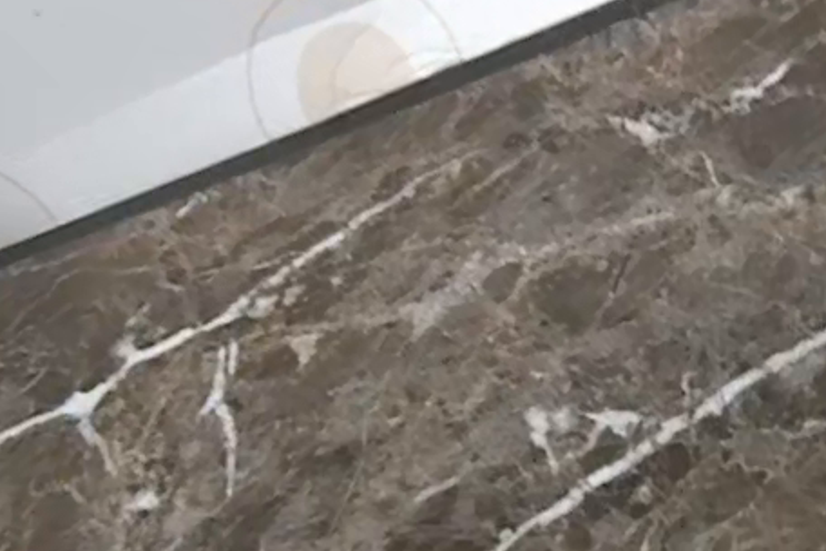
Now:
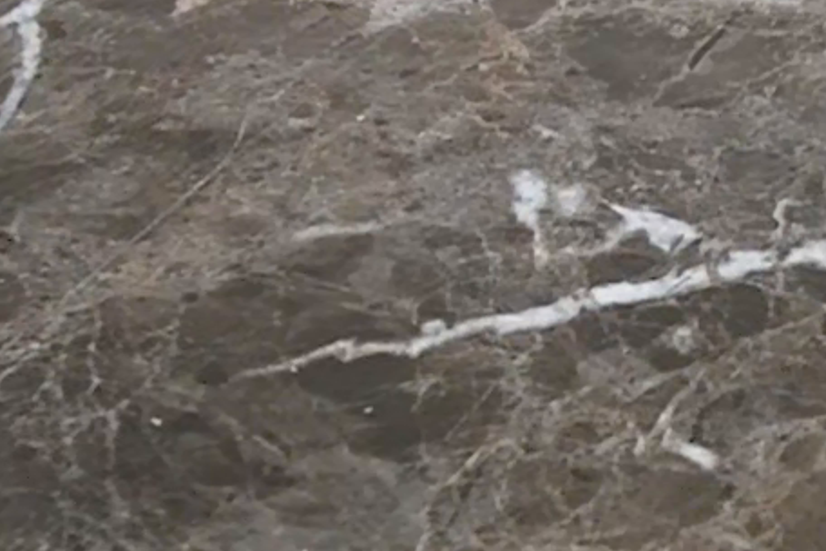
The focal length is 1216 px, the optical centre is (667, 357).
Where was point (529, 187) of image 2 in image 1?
[537, 419]
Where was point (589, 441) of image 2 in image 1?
out of view
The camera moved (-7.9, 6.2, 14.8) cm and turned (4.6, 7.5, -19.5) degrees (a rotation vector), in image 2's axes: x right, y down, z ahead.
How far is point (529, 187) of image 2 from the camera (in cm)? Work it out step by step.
In image 1: (537, 419)
Lens distortion: small, but non-square pixels can throw off triangulation
Estimated depth ≈ 26.4 cm
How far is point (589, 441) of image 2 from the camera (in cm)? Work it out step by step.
In image 1: out of view, so can't triangulate
Estimated depth ≈ 22.1 cm
